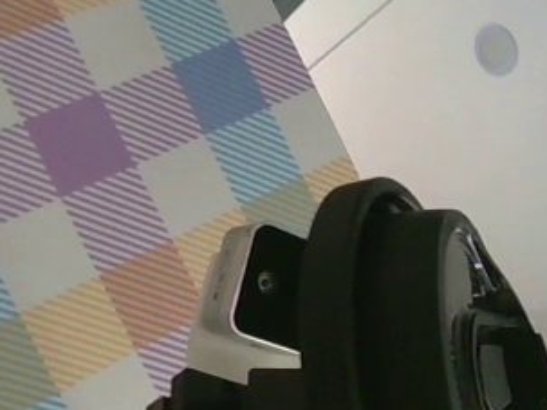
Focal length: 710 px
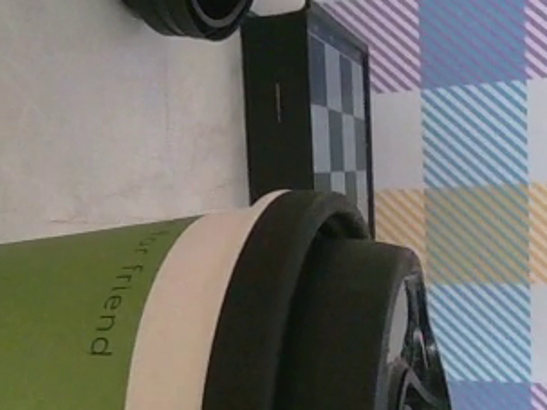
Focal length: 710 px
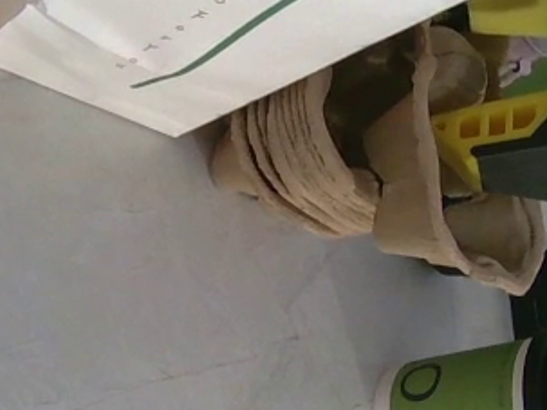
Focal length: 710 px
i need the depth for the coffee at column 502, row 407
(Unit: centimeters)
Roughly 37.6 cm
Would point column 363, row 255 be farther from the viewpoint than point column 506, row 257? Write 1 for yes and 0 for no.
1
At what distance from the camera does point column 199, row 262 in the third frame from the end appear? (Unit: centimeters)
Roughly 76.4 cm
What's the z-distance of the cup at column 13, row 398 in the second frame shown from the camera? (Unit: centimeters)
Roughly 10.5 cm
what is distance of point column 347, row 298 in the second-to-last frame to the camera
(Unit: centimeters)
Roughly 10.5 cm
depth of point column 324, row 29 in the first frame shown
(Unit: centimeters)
Roughly 260.0 cm
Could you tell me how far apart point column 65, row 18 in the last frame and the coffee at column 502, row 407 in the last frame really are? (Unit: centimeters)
Roughly 28.8 cm
